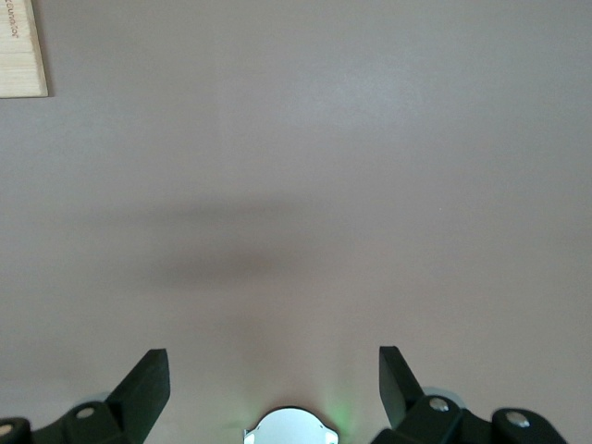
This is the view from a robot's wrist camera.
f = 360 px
Prompt: I want to know how far the surface at x=526, y=362 is from the camera.
Response: 67.1 centimeters.

Prompt: What is the Euclidean distance between the surface at x=20, y=337 and the surface at x=225, y=230?
Response: 45.9 centimeters.

Prompt: i need the depth for the surface at x=318, y=89
Response: 57.2 centimeters.

Prompt: Range to the surface at x=386, y=255?
Response: 63.2 centimeters.

Prompt: Please report the distance between the lens and the surface at x=20, y=337.
Response: 68.3 centimeters.

Prompt: distance from camera to the surface at x=575, y=218?
Response: 60.7 centimeters.

